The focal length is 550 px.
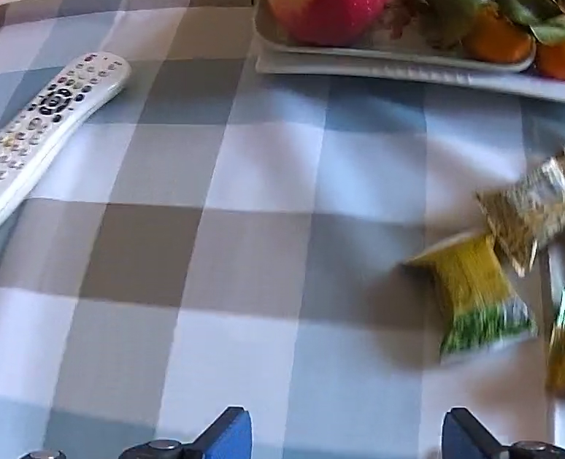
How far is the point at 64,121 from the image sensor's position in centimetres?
32.9

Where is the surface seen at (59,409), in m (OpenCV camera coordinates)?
(-0.119, 0.090, 0.257)

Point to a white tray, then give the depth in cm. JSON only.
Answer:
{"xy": [439, 72], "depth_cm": 32.1}

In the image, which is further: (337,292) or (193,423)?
(337,292)

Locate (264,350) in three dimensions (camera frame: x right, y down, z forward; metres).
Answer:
(-0.009, 0.059, 0.263)

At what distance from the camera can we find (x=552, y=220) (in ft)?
0.841

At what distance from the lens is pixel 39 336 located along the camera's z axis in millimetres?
279

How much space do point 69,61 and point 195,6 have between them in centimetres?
10.8

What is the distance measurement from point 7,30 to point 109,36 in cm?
12.4

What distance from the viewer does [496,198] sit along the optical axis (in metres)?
0.273

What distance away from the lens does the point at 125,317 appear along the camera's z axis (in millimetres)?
280

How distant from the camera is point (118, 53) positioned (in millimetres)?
392

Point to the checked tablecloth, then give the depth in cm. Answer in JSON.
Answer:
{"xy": [168, 255], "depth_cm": 29.6}

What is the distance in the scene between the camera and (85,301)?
287mm

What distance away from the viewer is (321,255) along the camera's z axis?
286 mm

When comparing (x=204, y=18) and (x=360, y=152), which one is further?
(x=204, y=18)

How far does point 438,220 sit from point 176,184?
15.3 centimetres

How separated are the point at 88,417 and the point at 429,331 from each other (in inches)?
7.05

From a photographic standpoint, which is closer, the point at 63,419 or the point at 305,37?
the point at 63,419

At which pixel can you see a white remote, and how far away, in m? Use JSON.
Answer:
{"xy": [31, 153], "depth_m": 0.317}
